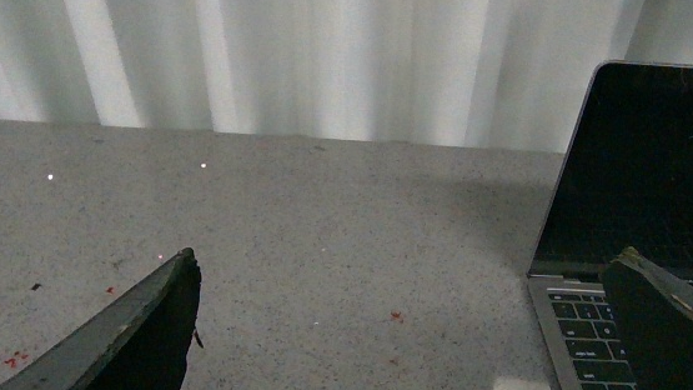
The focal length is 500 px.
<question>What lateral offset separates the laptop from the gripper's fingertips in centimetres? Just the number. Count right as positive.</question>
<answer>21.5</answer>
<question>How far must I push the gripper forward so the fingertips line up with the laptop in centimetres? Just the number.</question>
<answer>23.5</answer>
